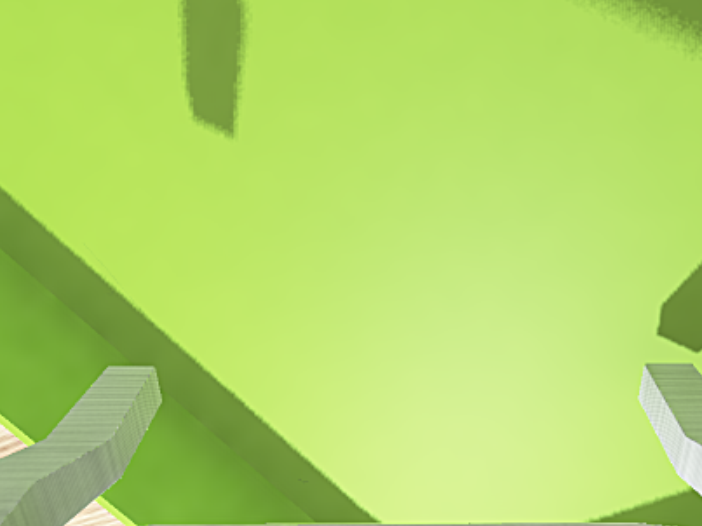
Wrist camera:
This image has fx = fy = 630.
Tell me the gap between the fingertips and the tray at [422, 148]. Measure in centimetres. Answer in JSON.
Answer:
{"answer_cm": 5}
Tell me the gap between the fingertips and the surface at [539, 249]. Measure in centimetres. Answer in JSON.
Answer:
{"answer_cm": 4}
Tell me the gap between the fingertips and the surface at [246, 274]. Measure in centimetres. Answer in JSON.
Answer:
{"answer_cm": 6}
